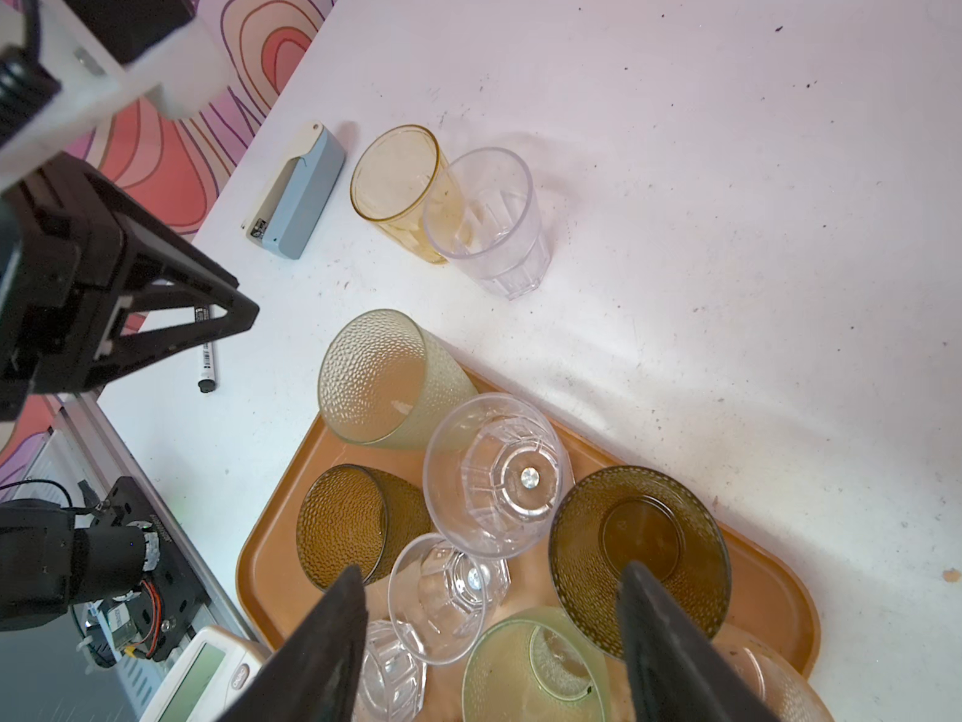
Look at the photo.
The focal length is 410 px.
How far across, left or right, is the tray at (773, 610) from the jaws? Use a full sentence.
Lining my fingers up with the tray at (773, 610) takes a sideways move of 16.7 cm to the right.
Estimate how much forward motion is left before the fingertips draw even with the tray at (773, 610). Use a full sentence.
Looking down the gripper's axis, the fingertips are behind the tray at (773, 610) by 8.4 cm.
